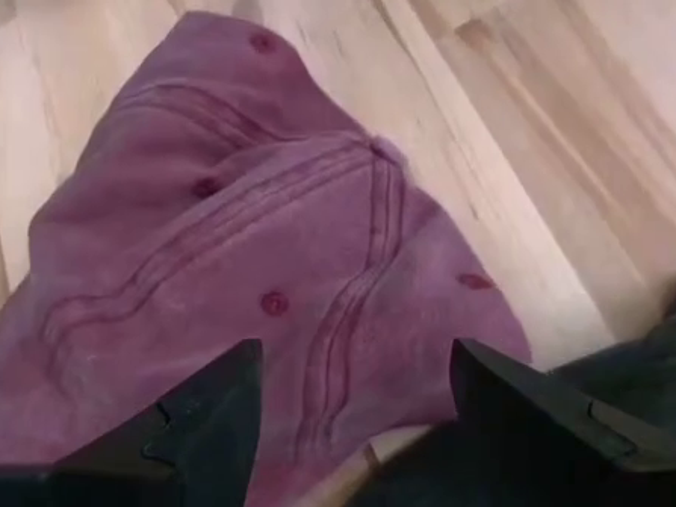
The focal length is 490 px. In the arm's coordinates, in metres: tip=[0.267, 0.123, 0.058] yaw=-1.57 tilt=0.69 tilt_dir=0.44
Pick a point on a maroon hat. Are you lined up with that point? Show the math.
Maroon hat: at (263, 288)
Spot straight below the gripper: (374, 359)
Gap right in the picture ~ -0.041 m
Gap up in the picture ~ 0.026 m
Picture right, in the arm's axes = (cos(yaw), sin(yaw)) = (cos(-1.57), sin(-1.57)) = (0.001, -1.000)
Picture up, in the arm's axes = (-sin(yaw), cos(yaw)) = (1.000, 0.001)
Move = gap right * picture right + gap up * picture up = -0.041 * (0.001, -1.000) + 0.026 * (1.000, 0.001) = (0.026, 0.041) m
Target = tip + move = (0.267, 0.123) + (0.026, 0.041) = (0.293, 0.164) m
Distance to move = sqrt(0.026**2 + 0.041**2) = 0.049 m
Lined up (within 0.02 m)? 0.049 >= 0.02, so no
